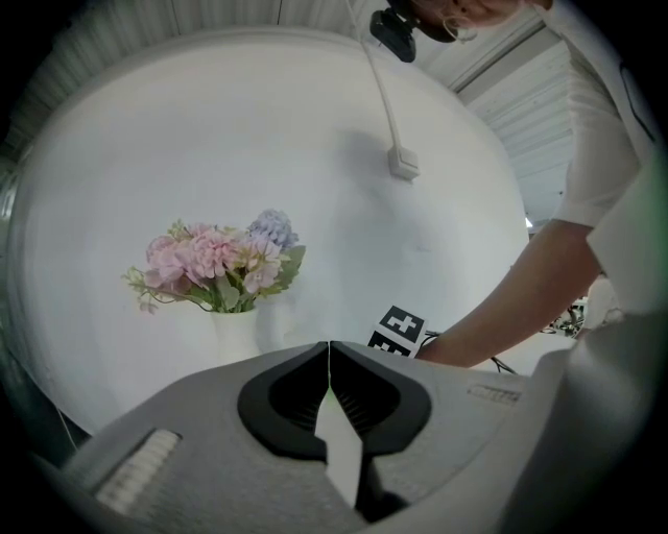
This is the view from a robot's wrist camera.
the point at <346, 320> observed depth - 0.36 metres.
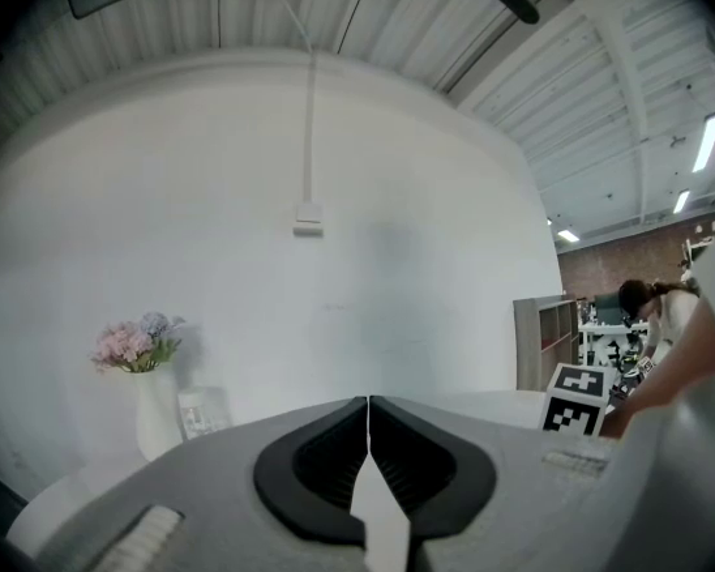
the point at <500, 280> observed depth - 0.86 metres.
